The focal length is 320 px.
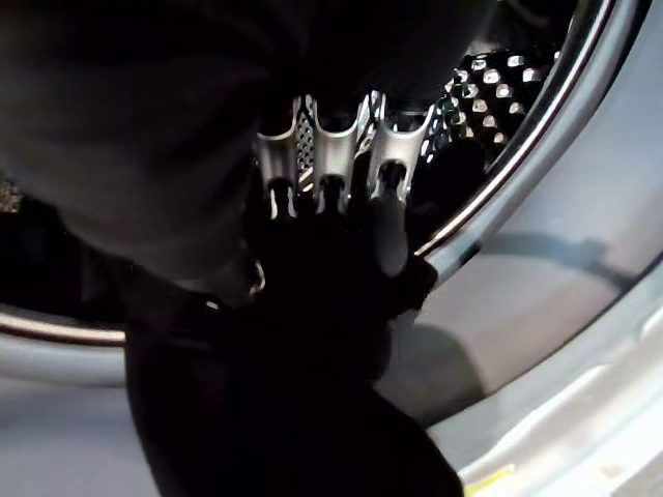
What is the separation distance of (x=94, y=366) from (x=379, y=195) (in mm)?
139

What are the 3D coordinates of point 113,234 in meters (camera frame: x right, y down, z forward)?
(-0.046, -0.007, 0.071)

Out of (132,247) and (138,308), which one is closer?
(132,247)

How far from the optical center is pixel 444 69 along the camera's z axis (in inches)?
2.97

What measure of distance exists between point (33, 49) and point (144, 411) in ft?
0.325

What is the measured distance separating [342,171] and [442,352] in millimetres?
116

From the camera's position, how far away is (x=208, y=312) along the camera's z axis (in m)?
0.111

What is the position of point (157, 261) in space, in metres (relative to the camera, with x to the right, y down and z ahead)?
(-0.042, -0.001, 0.082)

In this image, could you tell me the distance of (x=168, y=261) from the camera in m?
0.083

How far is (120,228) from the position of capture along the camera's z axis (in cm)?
7.0

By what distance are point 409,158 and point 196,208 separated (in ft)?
0.247

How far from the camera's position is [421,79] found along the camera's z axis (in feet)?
0.255

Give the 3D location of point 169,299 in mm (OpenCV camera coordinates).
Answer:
(-51, 11, 106)

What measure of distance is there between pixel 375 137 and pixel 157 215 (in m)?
0.074

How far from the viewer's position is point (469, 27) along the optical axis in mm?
67

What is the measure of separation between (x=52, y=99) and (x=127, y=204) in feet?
0.071

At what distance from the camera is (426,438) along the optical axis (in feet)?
0.361

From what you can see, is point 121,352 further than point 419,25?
Yes

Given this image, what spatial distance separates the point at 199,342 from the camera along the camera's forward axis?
0.108 metres

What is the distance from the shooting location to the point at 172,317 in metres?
0.107

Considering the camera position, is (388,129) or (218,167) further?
(388,129)
